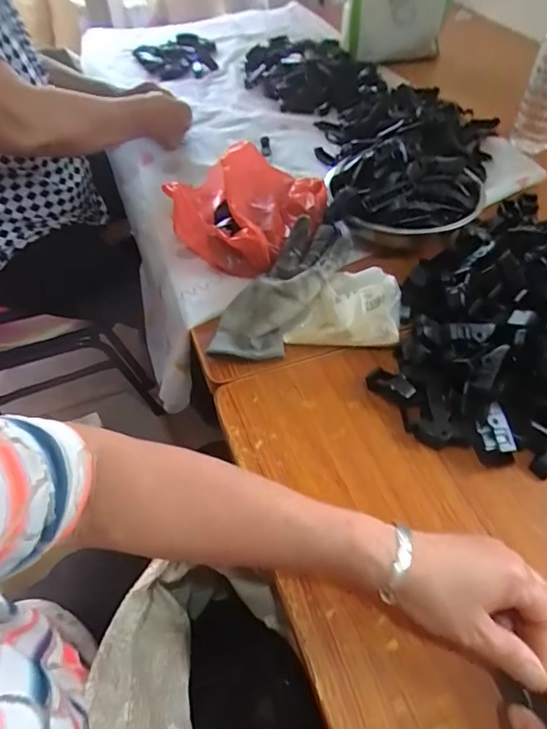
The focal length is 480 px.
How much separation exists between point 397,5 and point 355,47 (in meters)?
0.108

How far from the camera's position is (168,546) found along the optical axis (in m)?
0.323

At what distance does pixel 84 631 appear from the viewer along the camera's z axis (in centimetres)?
45.8

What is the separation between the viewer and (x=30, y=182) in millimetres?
778

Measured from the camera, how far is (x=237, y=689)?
0.485m

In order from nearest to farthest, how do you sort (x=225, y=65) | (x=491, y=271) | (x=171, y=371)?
1. (x=491, y=271)
2. (x=171, y=371)
3. (x=225, y=65)

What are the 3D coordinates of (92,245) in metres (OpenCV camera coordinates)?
(-0.325, -0.215, 0.866)

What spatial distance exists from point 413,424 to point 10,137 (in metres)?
0.567

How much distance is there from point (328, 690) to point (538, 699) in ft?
0.452

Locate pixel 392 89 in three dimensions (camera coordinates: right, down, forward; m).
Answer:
(0.220, -0.511, 0.894)

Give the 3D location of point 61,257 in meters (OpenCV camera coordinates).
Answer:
(-0.363, -0.183, 0.823)

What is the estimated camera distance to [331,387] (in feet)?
1.669

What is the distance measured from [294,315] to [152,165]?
17.96 inches

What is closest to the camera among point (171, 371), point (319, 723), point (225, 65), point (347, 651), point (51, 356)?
point (347, 651)

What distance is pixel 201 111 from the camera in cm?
93.5

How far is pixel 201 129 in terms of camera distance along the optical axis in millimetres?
878

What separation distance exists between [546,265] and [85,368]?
0.857 m

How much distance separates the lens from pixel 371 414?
492 millimetres

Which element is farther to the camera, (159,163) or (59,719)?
(159,163)

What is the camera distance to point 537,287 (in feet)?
1.557

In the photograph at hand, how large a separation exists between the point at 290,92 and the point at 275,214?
467mm

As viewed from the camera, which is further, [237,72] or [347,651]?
[237,72]
